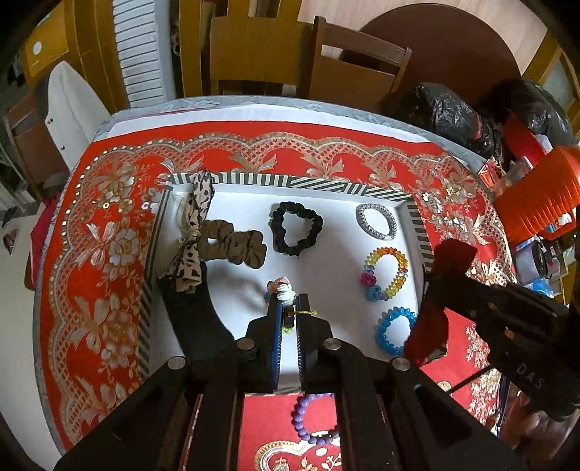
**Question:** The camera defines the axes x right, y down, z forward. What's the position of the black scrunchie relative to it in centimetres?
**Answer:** (0.5, -4.1, 26.4)

